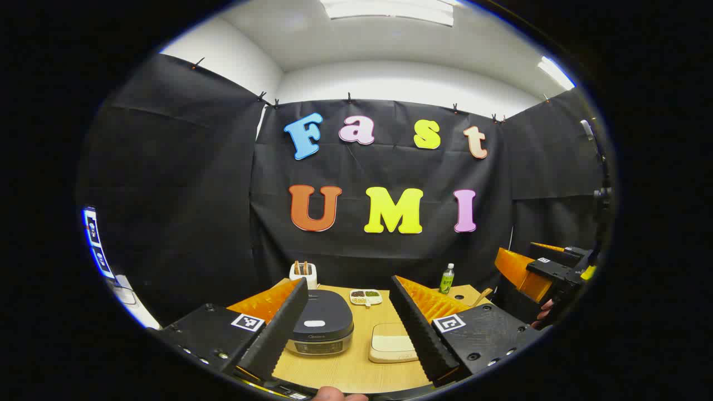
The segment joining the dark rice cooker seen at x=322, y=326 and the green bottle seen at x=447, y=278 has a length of sixty-three centimetres.
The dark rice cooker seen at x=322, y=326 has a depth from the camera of thirty centimetres.
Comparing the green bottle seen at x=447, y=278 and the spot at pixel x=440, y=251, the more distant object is the spot at pixel x=440, y=251.
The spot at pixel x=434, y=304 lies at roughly nine centimetres from the camera.
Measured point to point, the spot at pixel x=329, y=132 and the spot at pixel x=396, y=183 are fifty-five centimetres apart.
